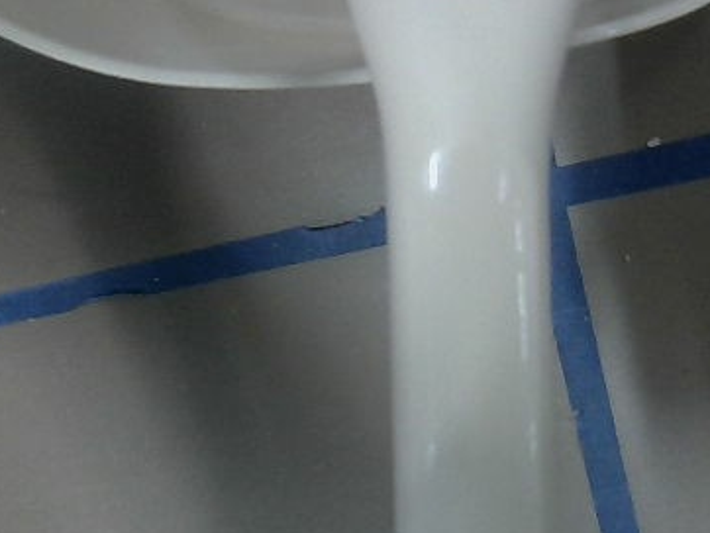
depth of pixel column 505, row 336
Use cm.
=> 13.4 centimeters.
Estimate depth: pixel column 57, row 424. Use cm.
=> 29.2 centimeters.
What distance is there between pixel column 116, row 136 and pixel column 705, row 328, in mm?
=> 164 millimeters.
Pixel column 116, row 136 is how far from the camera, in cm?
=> 25.7 centimeters.
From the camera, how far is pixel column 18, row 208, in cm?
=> 27.5 centimeters.
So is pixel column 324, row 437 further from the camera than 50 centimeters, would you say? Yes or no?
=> No.
